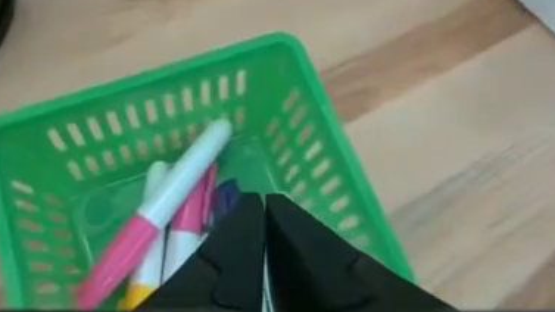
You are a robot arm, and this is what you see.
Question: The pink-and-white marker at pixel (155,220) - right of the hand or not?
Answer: No

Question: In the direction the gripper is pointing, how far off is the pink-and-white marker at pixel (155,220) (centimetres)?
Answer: Roughly 6.0 cm

